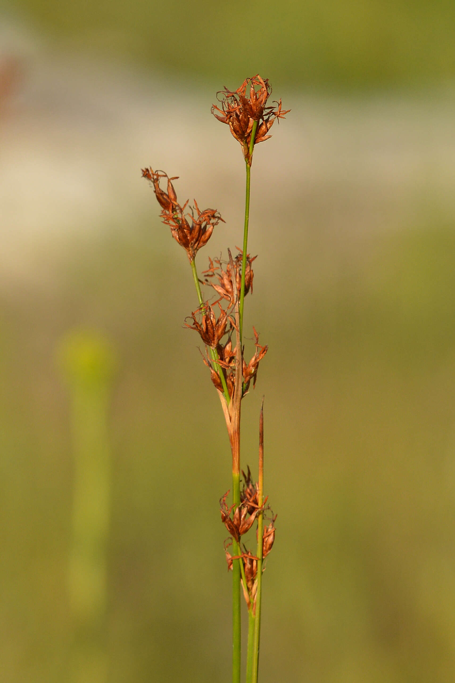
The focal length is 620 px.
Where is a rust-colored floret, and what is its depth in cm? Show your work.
Location: (179, 220)
Opposite edges: (145, 168), (205, 244)
Span in pixels = √((205 - 145)² + (244 - 168)²) = 97 px
Actual span ≈ 1.8 cm
Distance = focal length × actual span / span in pixels = 620 × 1.8 / 97 = 11.5 cm
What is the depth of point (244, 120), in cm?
10.9
